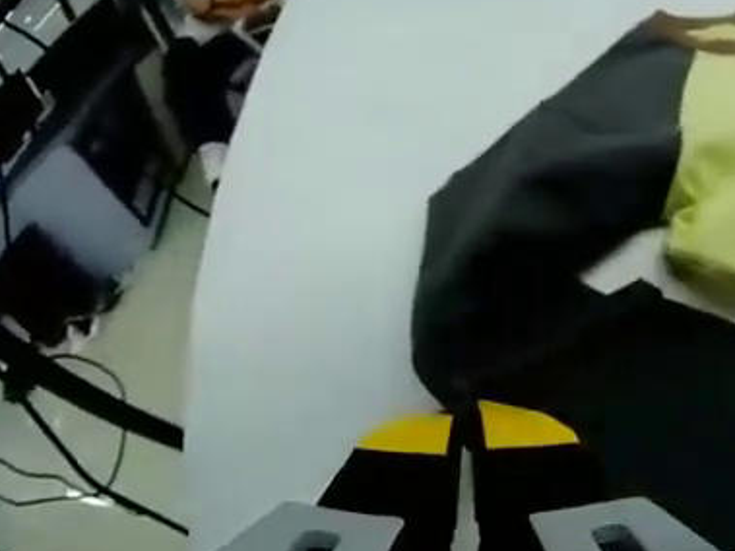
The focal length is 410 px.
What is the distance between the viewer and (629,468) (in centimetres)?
10.8

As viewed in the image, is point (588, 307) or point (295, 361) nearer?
point (588, 307)

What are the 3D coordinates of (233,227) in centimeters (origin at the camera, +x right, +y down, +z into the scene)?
(-9.8, -3.1, 28.8)

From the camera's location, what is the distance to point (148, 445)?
1.187 meters

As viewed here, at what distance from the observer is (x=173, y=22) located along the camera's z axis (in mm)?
1726

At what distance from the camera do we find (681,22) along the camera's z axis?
0.203 m

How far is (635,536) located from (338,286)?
0.602 ft

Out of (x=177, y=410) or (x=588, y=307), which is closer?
(x=588, y=307)

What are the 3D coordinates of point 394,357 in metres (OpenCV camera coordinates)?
(0.011, 0.037, 0.181)

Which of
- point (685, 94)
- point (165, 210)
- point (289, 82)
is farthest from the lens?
point (165, 210)

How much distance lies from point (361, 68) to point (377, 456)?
0.352 m

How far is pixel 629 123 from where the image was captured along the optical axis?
0.183 m

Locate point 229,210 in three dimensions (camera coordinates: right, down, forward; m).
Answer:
(-0.108, -0.046, 0.303)

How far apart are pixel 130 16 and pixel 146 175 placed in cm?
89.0

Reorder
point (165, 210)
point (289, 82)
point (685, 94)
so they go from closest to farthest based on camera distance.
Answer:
1. point (685, 94)
2. point (289, 82)
3. point (165, 210)

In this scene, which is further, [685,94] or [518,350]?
[685,94]

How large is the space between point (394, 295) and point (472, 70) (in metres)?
0.196

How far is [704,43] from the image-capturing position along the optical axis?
18.7 cm

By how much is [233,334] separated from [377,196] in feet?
0.386

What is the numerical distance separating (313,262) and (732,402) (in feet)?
0.703

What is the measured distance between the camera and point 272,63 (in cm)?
46.8

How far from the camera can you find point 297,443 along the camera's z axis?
17.8 cm

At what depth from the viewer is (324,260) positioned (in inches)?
9.10
